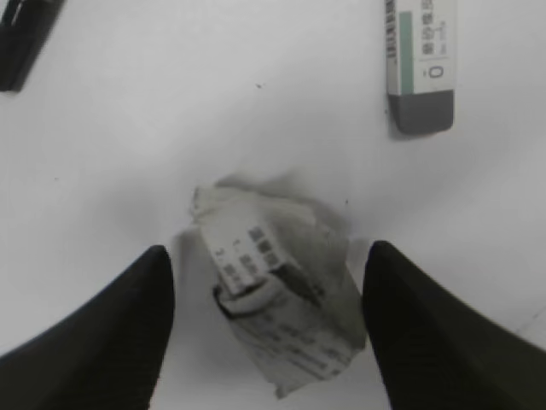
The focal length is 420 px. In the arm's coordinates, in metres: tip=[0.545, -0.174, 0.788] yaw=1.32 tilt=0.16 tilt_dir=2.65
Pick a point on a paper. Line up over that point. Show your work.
Paper: at (277, 295)
Spot straight below the gripper: (270, 277)
Offset right in the image ≈ 0.001 m
Offset up in the image ≈ 0.002 m
Image right, in the arm's axes = (cos(yaw), sin(yaw)) = (cos(1.32), sin(1.32)) = (0.248, 0.969)
Image up, in the arm's axes = (-sin(yaw), cos(yaw)) = (-0.969, 0.248)
Move = offset right · image right + offset up · image up = 0.001 · (0.248, 0.969) + 0.002 · (-0.969, 0.248) = (-0.002, 0.001) m
Target = tip + move = (0.545, -0.174) + (-0.002, 0.001) = (0.543, -0.173) m
Distance to move = √((-0.002)² + 0.001²) = 0.002 m
Lined up before the move (within 0.02 m)? 0.002 < 0.02, so yes
